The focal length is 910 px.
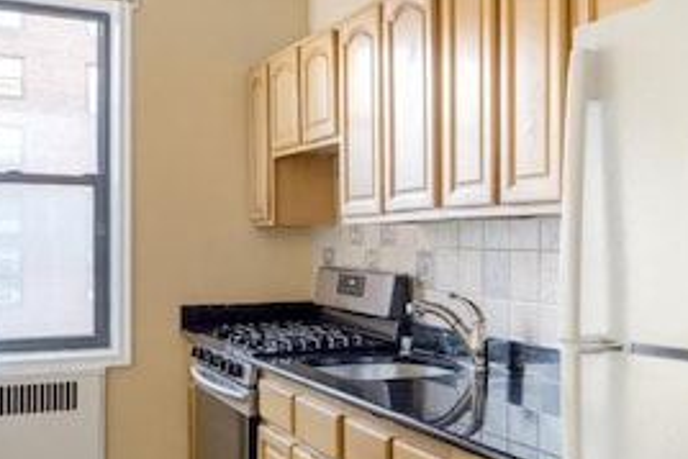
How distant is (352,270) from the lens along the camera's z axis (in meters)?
3.88

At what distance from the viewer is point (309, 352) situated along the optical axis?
3274mm

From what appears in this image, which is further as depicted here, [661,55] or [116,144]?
[116,144]

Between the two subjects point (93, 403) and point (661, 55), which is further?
point (93, 403)

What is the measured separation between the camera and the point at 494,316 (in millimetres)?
2910

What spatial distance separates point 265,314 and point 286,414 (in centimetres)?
150

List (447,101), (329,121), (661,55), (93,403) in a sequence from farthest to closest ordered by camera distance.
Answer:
(93,403) > (329,121) > (447,101) > (661,55)

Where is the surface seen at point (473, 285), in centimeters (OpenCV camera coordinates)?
(44, 19, 305)

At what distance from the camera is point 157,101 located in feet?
13.9

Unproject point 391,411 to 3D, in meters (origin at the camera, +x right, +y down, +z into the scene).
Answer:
(0.11, 0.42, 2.07)

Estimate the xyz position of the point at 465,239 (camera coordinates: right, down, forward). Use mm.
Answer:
(421, 35, 3111)

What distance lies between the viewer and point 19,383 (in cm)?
393

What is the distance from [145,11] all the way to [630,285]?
343 cm

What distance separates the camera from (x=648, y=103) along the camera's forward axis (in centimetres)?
115

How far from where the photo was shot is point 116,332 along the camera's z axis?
4105mm

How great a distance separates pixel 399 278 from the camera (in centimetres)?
344

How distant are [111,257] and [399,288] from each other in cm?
139

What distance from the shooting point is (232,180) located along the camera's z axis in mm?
4311

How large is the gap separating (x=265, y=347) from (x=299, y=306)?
104 centimetres

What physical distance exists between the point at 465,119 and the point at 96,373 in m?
2.25

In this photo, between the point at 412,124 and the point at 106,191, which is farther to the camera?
the point at 106,191

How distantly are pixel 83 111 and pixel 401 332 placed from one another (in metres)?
1.75

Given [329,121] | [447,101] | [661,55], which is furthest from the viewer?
[329,121]
